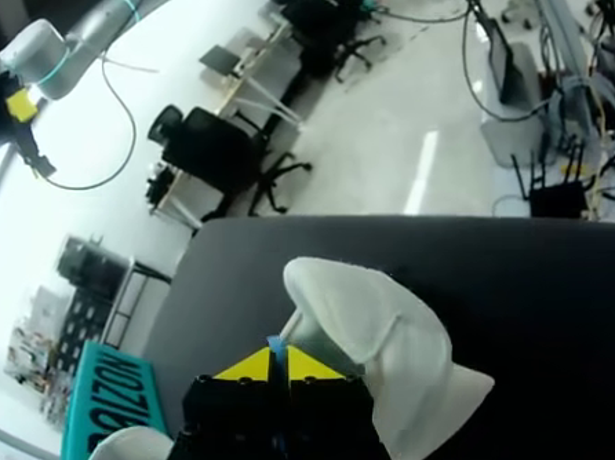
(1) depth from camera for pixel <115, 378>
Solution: 393 mm
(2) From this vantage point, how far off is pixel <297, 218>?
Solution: 371 mm
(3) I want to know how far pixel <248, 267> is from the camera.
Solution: 404 mm
